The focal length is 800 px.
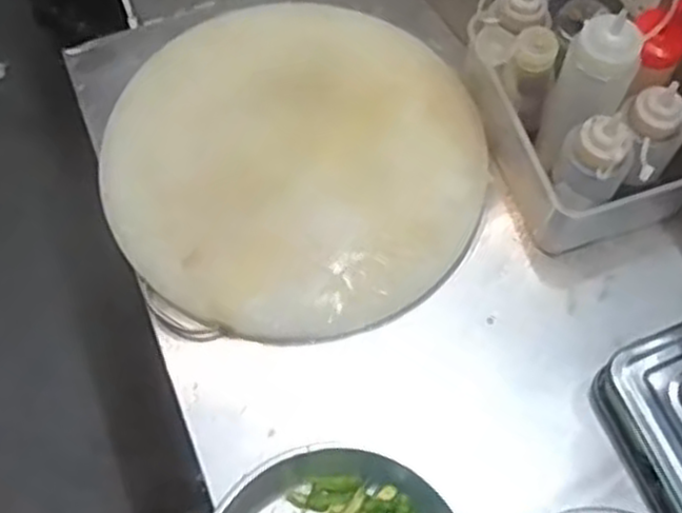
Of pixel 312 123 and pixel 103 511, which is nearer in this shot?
pixel 312 123

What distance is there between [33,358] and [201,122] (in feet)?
3.156

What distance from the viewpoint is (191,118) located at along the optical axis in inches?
36.46

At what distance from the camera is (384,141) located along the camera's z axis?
0.905 meters

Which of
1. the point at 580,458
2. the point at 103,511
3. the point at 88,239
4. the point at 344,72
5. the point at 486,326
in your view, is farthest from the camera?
the point at 88,239

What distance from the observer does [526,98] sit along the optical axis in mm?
822

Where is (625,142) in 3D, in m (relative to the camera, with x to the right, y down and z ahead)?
(0.265, -0.106, 0.742)

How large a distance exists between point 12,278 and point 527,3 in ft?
4.273

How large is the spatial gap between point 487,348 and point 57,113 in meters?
1.245

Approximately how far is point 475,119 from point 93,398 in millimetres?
1078

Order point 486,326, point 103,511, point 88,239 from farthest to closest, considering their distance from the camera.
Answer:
point 88,239 → point 103,511 → point 486,326

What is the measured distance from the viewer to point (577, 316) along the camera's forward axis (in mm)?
850

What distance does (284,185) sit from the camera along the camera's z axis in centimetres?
89.4

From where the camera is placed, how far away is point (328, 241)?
872 millimetres

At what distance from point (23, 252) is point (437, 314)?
118.5 cm

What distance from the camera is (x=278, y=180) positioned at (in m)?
0.897

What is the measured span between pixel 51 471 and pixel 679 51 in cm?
137.2

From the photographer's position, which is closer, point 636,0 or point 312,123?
point 636,0

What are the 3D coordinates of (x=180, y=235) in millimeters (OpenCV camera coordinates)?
(-175, -23, 879)

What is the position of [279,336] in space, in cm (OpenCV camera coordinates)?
(-6.3, 8.2, 83.0)

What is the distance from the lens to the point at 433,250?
87.2 cm

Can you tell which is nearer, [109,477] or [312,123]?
[312,123]

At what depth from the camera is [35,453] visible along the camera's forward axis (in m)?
1.617
